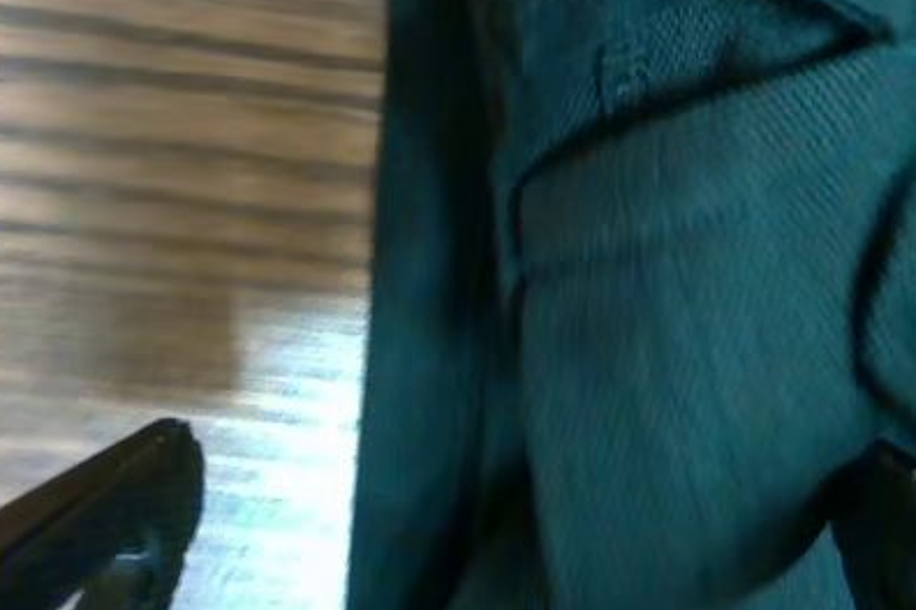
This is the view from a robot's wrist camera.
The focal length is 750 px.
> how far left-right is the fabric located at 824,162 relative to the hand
1.5 in to the right
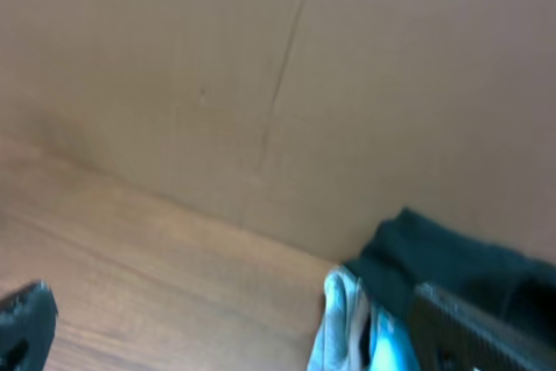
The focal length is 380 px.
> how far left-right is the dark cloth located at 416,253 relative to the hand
7.2 in to the right
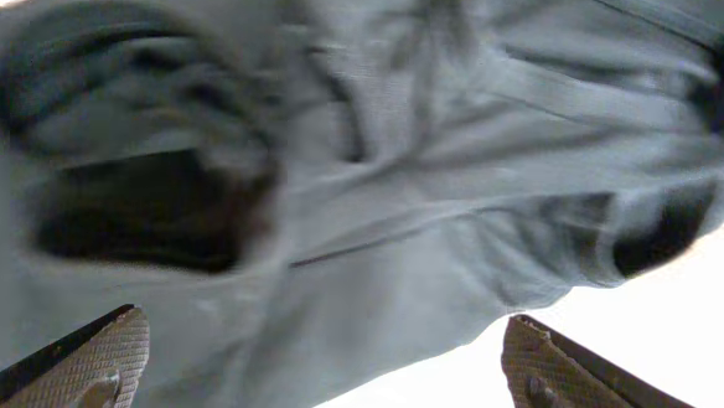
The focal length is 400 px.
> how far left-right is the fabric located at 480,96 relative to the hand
2.4 in to the right
